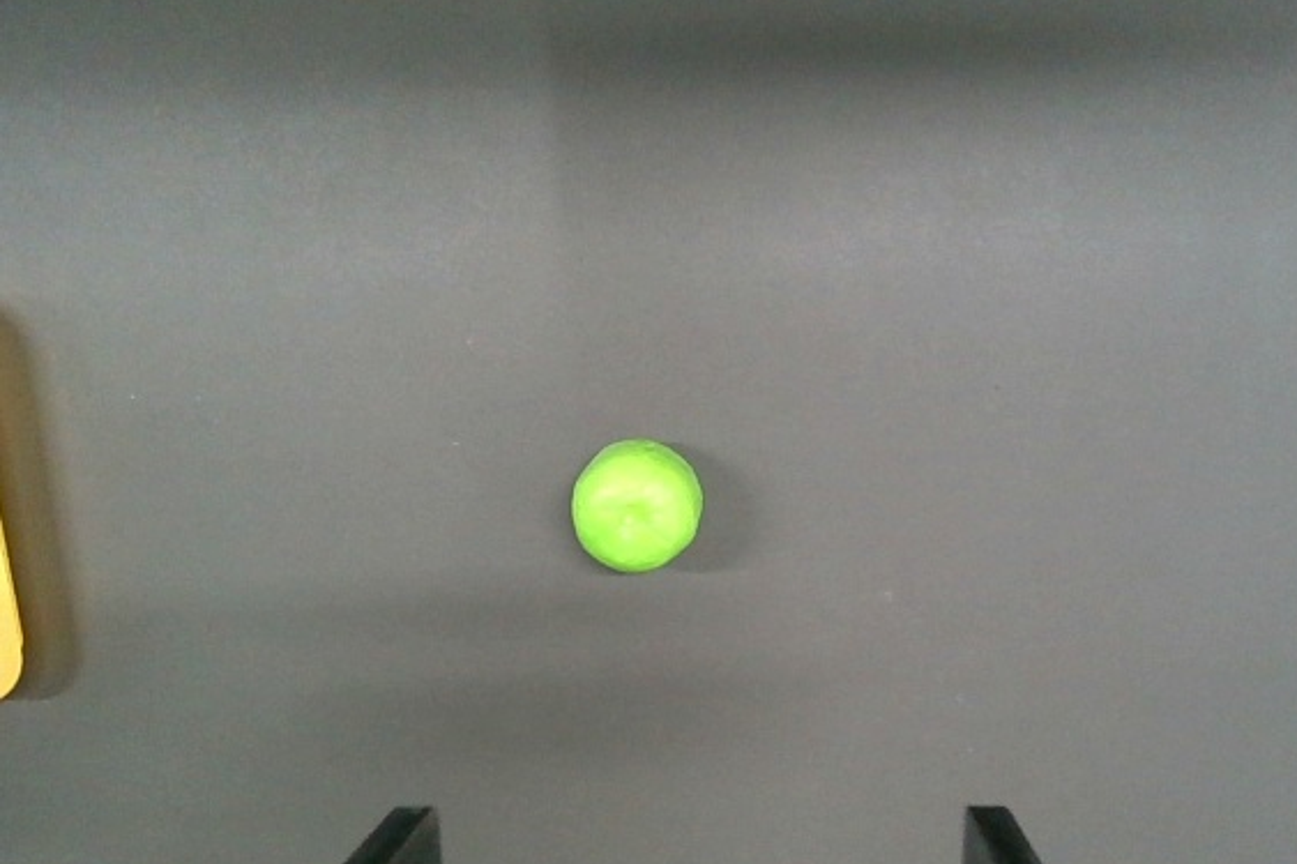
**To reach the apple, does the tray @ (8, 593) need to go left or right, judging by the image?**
right

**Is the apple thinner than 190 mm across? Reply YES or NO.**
YES

